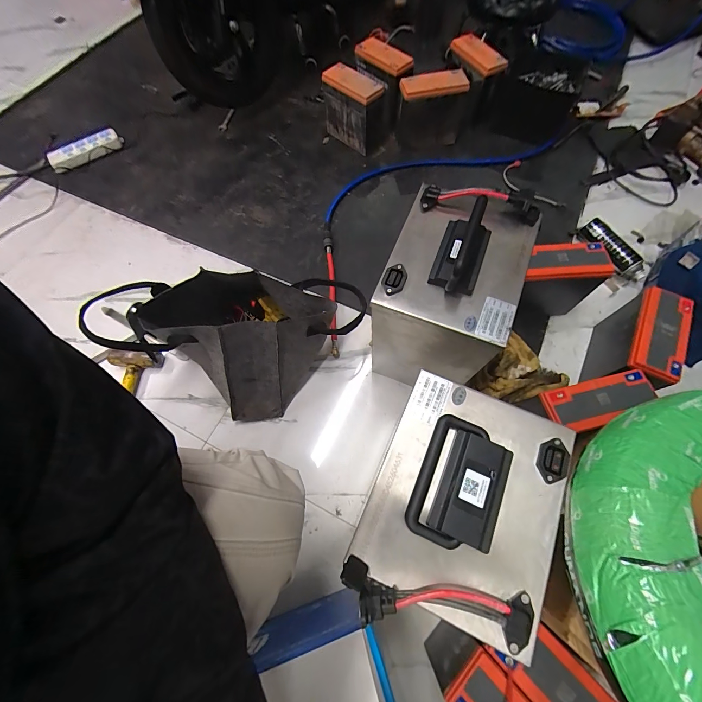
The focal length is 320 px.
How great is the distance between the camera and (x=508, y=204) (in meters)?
0.46

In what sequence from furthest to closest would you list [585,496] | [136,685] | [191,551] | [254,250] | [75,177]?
1. [75,177]
2. [254,250]
3. [585,496]
4. [191,551]
5. [136,685]

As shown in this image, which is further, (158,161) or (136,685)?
(158,161)

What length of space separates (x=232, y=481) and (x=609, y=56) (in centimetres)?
173.3

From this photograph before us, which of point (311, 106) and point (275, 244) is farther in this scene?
point (311, 106)

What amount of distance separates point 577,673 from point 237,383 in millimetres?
655

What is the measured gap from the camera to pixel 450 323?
420mm

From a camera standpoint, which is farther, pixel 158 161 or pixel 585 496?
pixel 158 161

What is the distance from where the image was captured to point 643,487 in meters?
0.28

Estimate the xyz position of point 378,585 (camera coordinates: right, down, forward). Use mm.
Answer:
(27, 230, 312)

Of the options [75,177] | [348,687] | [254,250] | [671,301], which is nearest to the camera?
[348,687]

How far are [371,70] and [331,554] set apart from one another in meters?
1.25

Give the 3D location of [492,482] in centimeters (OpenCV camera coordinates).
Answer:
(14.6, 13.5, 32.8)

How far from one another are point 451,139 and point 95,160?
1.10m

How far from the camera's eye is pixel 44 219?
0.94m

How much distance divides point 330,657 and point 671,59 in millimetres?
1978

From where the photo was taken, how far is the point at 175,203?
95.3 cm

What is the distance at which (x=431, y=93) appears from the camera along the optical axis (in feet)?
2.80

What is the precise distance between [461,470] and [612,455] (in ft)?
0.47

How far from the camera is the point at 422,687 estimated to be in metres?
0.51

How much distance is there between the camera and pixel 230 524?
0.29 meters

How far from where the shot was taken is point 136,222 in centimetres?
91.6

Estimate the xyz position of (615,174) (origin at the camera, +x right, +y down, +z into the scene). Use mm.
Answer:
(780, -521, 938)
